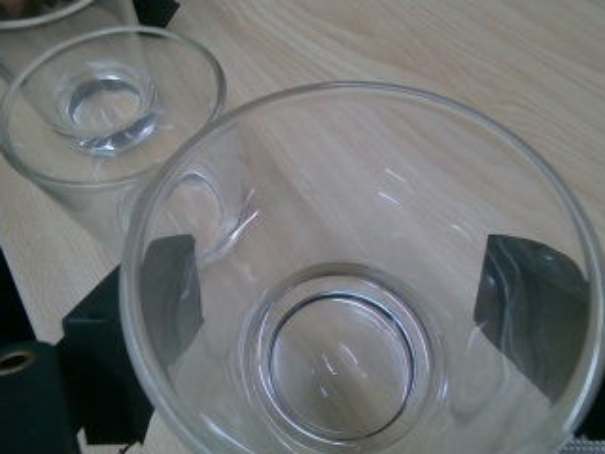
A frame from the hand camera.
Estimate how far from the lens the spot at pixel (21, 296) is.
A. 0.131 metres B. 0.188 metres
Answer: B.
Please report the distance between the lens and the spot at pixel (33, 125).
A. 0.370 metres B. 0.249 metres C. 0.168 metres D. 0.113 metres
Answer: C.
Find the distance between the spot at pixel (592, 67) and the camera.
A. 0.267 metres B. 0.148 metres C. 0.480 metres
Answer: A.
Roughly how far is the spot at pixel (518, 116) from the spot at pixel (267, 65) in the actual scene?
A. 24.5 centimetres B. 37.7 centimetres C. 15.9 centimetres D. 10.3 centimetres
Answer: C.
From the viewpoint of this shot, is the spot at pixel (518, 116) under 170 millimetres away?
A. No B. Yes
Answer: A.
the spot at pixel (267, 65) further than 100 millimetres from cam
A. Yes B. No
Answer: A.
